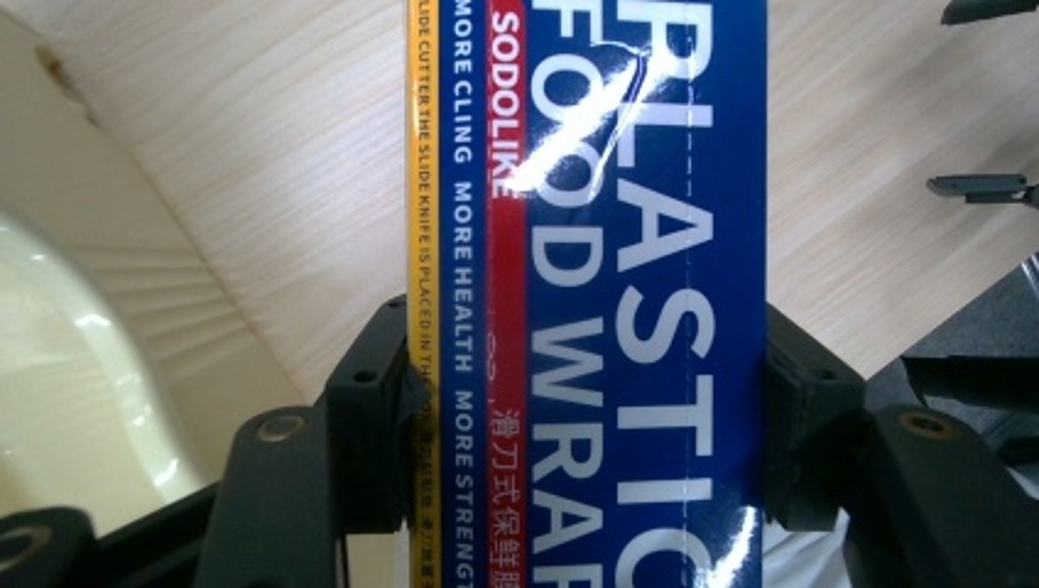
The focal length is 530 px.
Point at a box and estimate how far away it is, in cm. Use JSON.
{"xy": [586, 101], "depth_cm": 8.0}
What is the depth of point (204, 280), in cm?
25.8
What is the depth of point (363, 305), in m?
0.29
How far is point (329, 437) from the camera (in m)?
0.07
